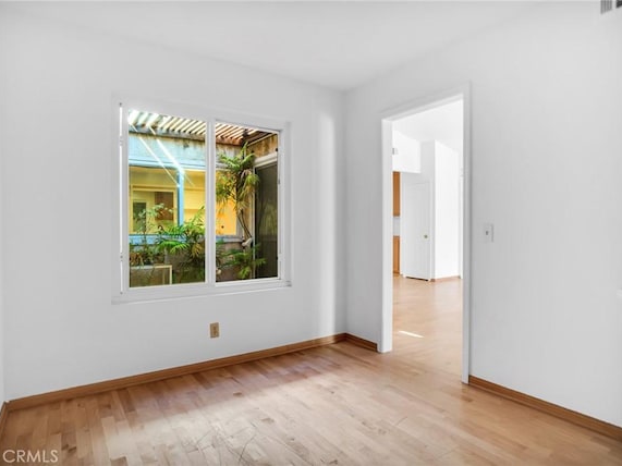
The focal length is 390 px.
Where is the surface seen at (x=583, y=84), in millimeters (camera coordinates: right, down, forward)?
(1608, -879, 2344)

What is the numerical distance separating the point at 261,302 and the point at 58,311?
1.58m

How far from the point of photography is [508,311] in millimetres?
2723

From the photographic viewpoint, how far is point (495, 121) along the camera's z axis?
9.17 ft

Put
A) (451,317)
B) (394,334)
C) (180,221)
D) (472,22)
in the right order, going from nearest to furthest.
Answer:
(472,22), (180,221), (394,334), (451,317)

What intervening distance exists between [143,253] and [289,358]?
5.12 feet

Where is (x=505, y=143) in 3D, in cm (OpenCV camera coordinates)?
(134, -62, 273)

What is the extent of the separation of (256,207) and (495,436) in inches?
101

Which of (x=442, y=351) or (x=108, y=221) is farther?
(x=442, y=351)

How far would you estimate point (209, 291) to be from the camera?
3.33 meters

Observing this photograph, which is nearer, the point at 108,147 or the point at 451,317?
the point at 108,147

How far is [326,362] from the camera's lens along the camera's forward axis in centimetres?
344

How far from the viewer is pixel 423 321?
488 cm

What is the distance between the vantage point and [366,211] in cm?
388

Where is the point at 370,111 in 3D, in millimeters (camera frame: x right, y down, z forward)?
(581, -1182, 3814)

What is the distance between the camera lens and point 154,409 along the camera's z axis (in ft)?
8.21

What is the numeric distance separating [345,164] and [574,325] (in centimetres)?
246

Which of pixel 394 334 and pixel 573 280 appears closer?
pixel 573 280

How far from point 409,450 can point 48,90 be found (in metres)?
3.16

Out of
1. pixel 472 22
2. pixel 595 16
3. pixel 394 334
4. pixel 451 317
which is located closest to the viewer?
pixel 595 16

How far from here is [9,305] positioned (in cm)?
247

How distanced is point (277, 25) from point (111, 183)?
5.39ft

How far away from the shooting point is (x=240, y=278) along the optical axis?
3596 millimetres
